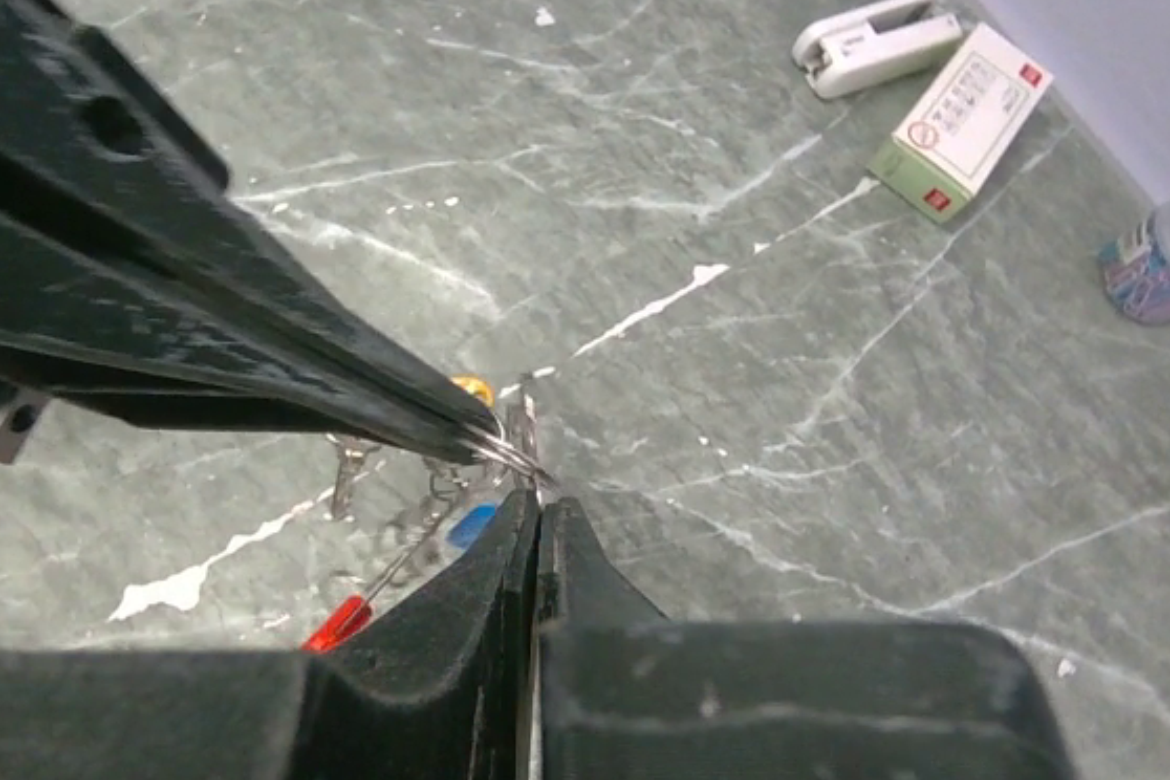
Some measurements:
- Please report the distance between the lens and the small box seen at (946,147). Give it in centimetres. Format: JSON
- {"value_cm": 44.8}
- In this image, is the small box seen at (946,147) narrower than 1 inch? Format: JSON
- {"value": false}
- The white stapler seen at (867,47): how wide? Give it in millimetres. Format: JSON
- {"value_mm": 42}
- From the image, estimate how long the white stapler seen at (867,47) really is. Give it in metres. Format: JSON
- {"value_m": 0.099}
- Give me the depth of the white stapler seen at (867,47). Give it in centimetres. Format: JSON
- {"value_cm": 47.1}
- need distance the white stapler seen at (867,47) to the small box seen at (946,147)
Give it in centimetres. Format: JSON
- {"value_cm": 7.8}
